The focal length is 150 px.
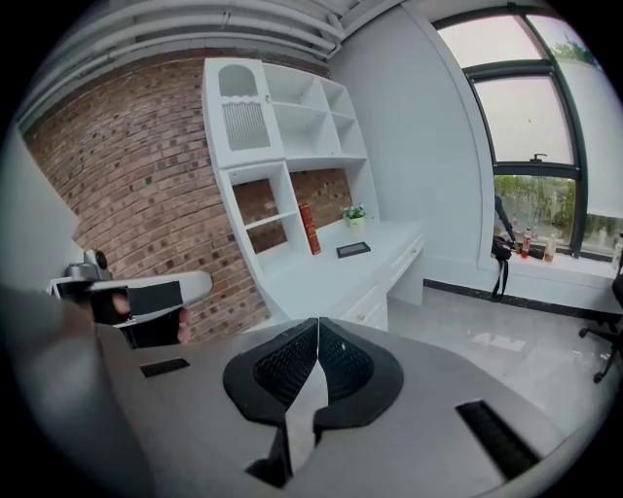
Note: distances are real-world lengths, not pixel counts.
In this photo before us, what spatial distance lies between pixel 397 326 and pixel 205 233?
4.765 ft

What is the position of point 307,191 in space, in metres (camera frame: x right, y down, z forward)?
(-0.088, -0.427, 1.050)

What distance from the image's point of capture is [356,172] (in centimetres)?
109.6

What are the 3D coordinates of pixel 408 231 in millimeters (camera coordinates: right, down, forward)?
(501, -91, 745)

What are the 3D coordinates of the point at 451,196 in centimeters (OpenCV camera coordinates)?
(97.4, -37.9, 82.9)

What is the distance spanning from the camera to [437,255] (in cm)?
106.1

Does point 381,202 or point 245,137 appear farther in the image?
point 381,202

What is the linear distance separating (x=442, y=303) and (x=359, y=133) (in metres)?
1.545

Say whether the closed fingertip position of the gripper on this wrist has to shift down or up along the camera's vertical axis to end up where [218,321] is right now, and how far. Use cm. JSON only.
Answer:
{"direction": "down", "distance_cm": 40.4}

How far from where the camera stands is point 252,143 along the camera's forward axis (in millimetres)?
507

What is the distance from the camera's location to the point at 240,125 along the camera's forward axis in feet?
1.527

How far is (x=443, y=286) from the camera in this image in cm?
110.1

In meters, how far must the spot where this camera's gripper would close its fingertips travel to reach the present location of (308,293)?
0.370

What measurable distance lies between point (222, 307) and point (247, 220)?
563 mm

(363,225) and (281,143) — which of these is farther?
(363,225)

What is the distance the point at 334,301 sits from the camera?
1.305 feet

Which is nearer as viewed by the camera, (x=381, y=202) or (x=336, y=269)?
(x=336, y=269)

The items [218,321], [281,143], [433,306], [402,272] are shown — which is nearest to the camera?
[281,143]

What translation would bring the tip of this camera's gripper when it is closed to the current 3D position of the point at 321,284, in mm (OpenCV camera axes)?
(17, 72, 388)

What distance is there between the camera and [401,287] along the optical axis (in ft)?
3.823

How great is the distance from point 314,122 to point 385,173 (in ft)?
2.333

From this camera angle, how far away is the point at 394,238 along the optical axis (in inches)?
28.06

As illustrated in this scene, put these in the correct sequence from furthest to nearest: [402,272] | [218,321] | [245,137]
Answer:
1. [218,321]
2. [402,272]
3. [245,137]

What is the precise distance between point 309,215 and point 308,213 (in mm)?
11

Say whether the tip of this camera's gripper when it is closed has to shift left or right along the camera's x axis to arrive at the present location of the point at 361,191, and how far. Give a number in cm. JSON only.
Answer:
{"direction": "right", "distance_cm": 35.9}

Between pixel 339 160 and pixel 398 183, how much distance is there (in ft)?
1.892

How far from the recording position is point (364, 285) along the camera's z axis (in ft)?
1.532
